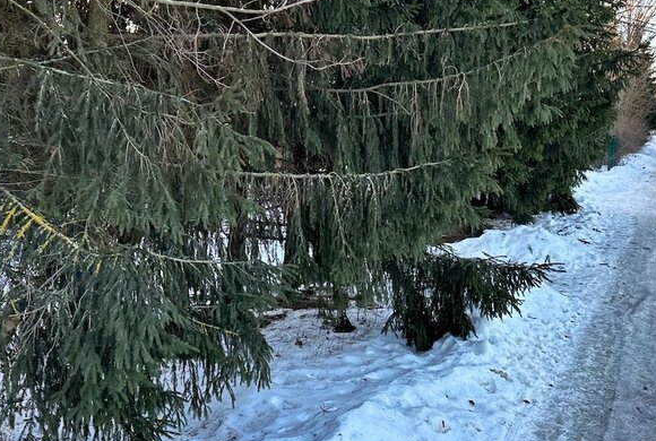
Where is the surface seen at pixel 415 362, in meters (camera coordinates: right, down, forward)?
(0.76, 1.23, 5.64)

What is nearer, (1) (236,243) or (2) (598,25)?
(1) (236,243)

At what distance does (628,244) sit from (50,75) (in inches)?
443

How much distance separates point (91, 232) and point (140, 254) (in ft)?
0.92

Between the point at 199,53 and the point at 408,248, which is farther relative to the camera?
the point at 408,248

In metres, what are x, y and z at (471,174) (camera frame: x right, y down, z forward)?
(1.14, -0.37, 5.15)

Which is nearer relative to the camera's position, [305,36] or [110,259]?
[110,259]

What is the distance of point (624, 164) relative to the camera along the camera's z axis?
34936 mm

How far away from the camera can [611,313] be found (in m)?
7.61

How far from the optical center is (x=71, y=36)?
4.24 m

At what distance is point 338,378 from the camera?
210 inches

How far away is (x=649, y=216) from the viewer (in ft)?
52.7

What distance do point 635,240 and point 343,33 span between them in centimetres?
979

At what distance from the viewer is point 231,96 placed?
14.0 feet

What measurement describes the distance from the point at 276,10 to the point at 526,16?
2791 millimetres

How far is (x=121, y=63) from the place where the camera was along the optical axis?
413cm

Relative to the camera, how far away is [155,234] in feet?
13.3

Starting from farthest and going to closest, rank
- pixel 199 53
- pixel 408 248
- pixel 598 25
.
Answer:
pixel 598 25 > pixel 408 248 > pixel 199 53

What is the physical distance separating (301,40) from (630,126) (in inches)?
1407

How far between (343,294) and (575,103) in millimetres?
8060

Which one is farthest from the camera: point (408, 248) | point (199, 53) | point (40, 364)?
point (408, 248)

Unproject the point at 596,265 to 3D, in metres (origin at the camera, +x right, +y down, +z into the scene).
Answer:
(4.23, 0.70, 10.20)

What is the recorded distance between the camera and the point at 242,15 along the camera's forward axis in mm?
4901
